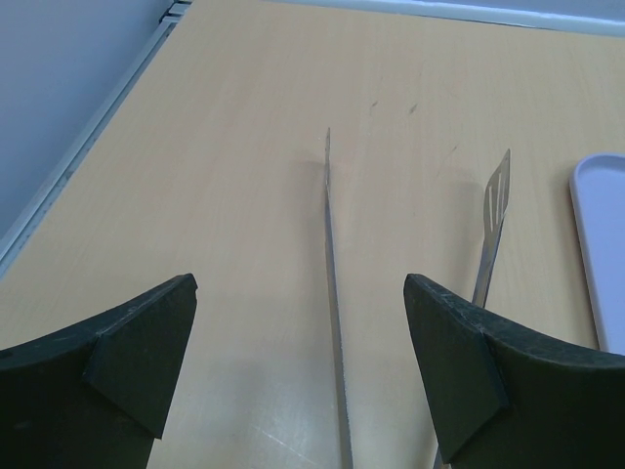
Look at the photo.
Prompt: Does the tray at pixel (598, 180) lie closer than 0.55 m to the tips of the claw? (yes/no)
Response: yes

